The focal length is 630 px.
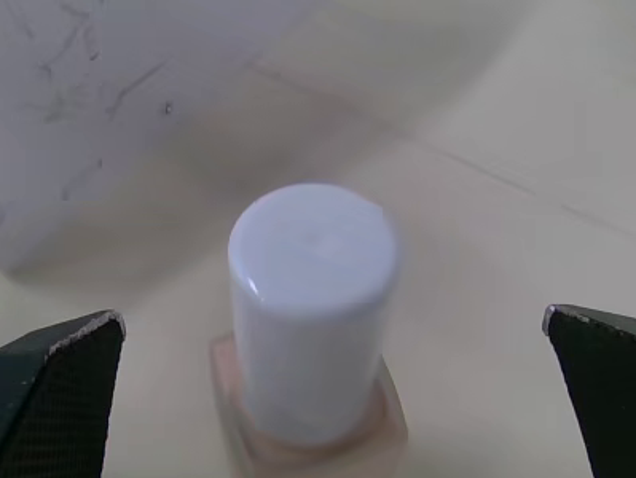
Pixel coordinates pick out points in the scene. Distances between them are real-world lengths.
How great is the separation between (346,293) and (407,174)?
166mm

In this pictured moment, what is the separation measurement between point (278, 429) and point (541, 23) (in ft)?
0.83

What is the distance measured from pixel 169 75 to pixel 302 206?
0.17m

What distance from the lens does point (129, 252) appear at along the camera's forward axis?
8.22 inches

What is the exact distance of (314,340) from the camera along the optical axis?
0.08 meters

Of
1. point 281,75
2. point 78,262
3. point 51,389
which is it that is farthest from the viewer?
point 281,75

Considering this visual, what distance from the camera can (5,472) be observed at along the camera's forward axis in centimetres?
5.7

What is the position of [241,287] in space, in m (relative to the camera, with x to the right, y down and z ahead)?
(-0.009, 0.006, 0.077)

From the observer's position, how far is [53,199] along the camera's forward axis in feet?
0.68

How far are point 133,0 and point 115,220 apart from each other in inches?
2.86

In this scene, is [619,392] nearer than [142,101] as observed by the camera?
Yes

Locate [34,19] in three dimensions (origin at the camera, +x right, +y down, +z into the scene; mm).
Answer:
(-76, -59, 167)

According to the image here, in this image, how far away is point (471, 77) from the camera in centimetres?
27.3

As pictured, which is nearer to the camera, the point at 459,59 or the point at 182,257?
the point at 182,257

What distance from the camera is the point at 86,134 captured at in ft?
0.68

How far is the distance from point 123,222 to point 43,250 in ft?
0.09

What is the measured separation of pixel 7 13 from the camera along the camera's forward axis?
0.16m

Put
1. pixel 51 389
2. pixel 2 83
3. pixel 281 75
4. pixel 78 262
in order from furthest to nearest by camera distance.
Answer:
pixel 281 75 > pixel 78 262 > pixel 2 83 > pixel 51 389

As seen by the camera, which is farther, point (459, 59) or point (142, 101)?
point (459, 59)

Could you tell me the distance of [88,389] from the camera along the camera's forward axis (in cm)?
8.2

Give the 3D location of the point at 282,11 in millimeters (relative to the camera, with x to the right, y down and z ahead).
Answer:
(-16, -101, 285)

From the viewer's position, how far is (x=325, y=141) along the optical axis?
0.810 ft
